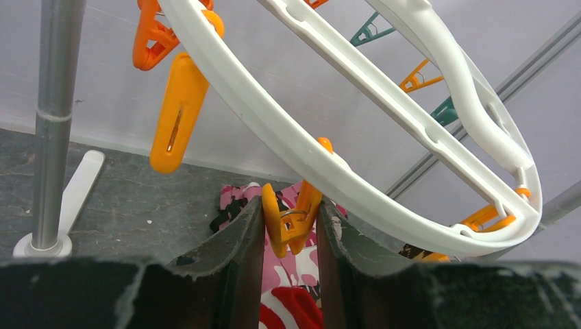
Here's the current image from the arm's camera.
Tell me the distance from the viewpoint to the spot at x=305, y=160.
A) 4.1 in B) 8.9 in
A)
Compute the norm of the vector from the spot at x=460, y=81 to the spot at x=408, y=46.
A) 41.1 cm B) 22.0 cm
A)
